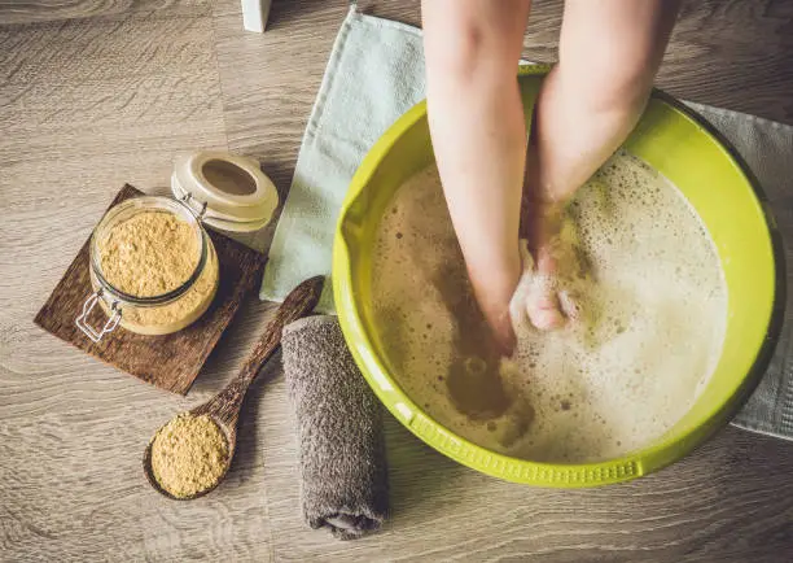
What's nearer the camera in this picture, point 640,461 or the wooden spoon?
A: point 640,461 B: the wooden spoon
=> A
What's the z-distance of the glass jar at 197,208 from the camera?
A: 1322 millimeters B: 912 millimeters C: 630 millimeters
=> B
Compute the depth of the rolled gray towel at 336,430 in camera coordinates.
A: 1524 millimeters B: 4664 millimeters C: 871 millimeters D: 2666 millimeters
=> C
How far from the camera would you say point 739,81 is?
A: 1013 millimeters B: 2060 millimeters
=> A
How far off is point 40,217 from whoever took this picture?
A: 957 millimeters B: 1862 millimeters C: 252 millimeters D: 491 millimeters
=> A
